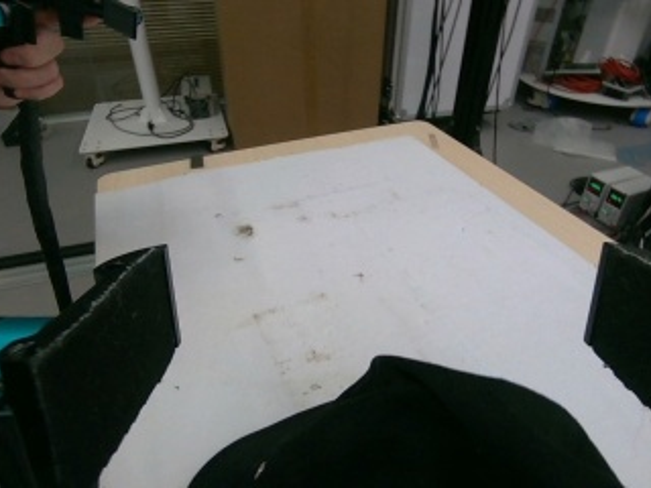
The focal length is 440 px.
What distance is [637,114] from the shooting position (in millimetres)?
2563

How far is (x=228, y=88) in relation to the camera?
6.520 feet

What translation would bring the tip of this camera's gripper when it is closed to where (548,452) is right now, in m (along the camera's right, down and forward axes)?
(0.065, 0.065, 0.036)

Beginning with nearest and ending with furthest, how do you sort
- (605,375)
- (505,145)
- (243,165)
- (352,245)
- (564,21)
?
(605,375) → (352,245) → (243,165) → (505,145) → (564,21)

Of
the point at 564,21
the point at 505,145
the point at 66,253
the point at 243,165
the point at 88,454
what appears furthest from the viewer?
the point at 564,21

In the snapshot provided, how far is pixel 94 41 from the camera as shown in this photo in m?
2.41

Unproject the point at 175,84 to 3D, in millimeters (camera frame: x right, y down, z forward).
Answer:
(-838, -897, 2491)

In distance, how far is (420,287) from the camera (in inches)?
17.89

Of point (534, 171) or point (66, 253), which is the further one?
point (534, 171)

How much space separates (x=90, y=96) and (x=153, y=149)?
75.0cm

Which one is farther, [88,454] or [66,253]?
[66,253]

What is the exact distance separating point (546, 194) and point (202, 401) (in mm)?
1923

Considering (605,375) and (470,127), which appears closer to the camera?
(605,375)

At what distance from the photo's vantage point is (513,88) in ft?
7.86

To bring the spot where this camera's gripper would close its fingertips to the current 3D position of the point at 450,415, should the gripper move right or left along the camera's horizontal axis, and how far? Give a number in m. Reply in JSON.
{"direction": "right", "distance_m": 0.037}

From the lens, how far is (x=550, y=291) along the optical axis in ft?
1.47

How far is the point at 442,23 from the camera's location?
1.34 metres

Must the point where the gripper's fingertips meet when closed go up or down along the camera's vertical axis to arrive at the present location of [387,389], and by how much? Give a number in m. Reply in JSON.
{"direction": "down", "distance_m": 0.055}

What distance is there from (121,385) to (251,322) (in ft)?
1.15

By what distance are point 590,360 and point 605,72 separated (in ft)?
9.49

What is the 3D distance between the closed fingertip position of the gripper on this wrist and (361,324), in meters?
0.31

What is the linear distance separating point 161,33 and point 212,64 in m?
0.29

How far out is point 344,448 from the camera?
0.19 metres

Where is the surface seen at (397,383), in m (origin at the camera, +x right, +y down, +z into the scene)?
(0.030, 0.058, 0.184)

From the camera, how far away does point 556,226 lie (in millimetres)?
562

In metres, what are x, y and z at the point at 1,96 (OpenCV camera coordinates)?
(-0.272, -0.124, 0.373)

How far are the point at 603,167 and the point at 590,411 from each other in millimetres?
2183
